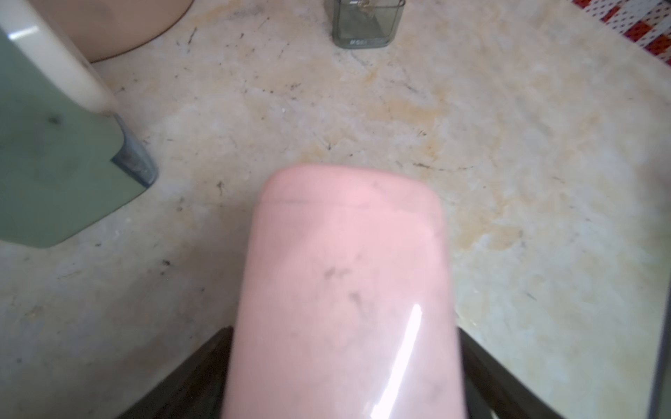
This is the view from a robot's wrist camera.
what's the gap in depth from pixel (159, 298) to pixel (542, 150) How much farther pixel (542, 150) is than pixel (159, 298) from the camera: 0.075 m.
what's the gap in depth from pixel (587, 270) to pixel (537, 116) How much farther pixel (537, 116) is than pixel (587, 270) from the camera: 0.047 m.
what's the gap in depth from pixel (197, 285) to pixel (95, 30) How much farther pixel (95, 30) is than pixel (197, 285) from the camera: 0.027 m.
How far away does pixel (237, 204) sit from the point where this was shot? Pixel (237, 204) has a depth from the camera of 0.137 m.
